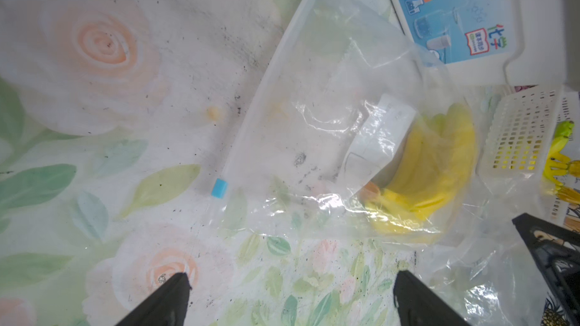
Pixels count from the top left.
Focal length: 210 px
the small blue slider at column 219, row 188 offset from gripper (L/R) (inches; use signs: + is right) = -2.6
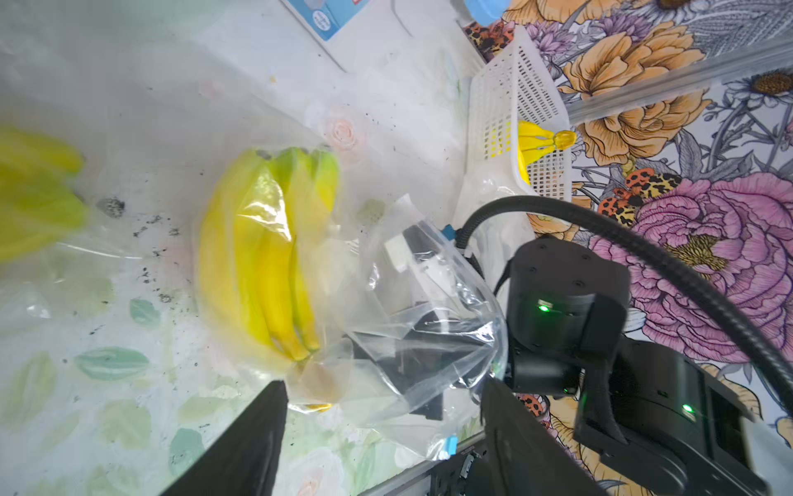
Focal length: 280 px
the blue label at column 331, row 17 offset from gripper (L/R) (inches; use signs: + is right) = -2.1
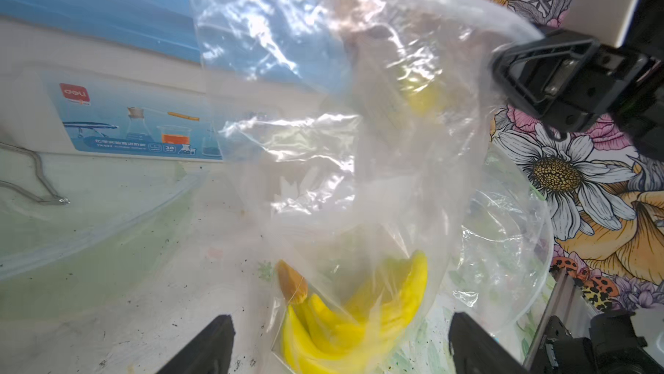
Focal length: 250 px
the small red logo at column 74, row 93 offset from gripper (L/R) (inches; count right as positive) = -8.8
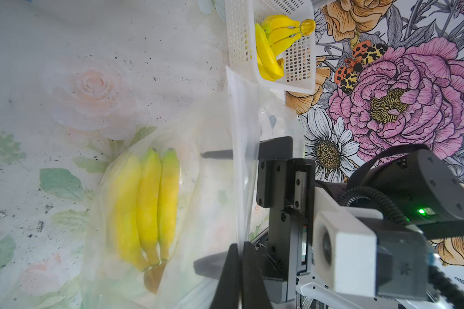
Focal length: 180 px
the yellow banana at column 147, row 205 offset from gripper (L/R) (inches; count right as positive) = -4.8
